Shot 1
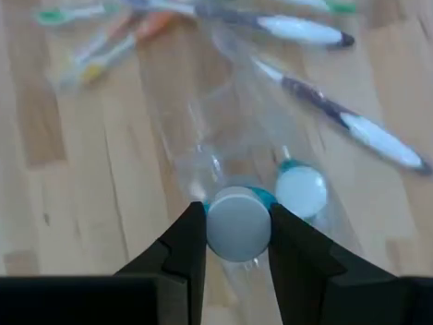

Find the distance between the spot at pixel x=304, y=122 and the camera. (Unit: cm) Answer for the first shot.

About 22.6 cm.

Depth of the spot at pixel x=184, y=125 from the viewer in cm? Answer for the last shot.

About 24.8 cm.

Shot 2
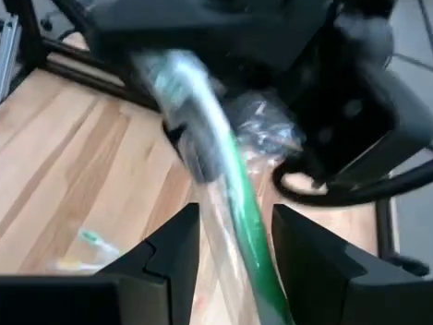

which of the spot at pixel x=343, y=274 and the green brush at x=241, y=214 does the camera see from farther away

The green brush at x=241, y=214.

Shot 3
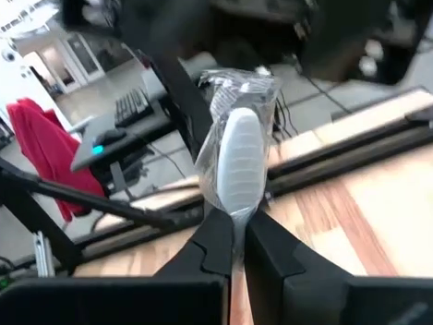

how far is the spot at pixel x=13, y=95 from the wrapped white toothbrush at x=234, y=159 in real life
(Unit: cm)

About 458.2 cm.

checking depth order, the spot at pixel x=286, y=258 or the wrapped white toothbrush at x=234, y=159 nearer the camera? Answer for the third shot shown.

The spot at pixel x=286, y=258.

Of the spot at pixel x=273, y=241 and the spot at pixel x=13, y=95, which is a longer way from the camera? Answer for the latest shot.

The spot at pixel x=13, y=95.

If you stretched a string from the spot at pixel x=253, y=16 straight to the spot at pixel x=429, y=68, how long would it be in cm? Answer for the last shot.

About 291.8 cm.

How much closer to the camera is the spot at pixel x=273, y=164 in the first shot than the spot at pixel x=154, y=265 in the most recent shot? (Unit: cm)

28.4 cm.

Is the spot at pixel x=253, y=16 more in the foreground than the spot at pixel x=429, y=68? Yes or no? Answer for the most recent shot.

Yes.

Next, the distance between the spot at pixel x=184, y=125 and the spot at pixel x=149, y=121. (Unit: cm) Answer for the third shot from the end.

About 3.2 cm.

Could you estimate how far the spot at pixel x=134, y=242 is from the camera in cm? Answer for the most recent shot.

About 57.4 cm.

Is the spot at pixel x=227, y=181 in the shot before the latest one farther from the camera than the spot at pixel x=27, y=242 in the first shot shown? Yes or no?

No.

